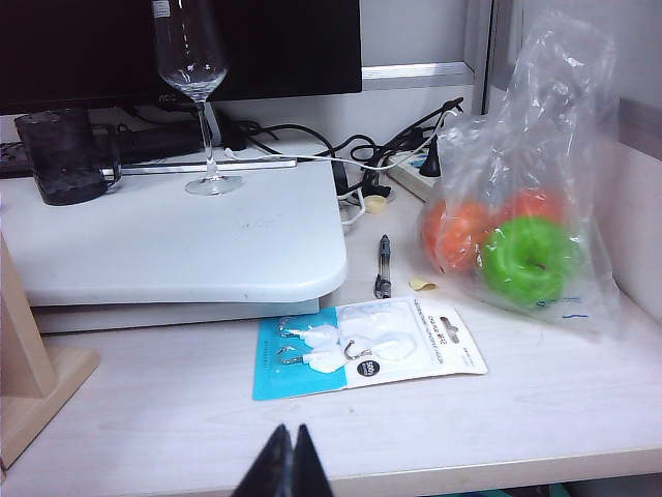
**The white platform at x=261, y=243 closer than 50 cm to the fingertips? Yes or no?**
Yes

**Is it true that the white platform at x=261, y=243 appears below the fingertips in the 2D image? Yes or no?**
No

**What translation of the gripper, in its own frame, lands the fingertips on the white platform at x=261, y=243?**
Left by 7.0 cm, down by 15.0 cm, forward by 31.9 cm

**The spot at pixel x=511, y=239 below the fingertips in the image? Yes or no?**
No

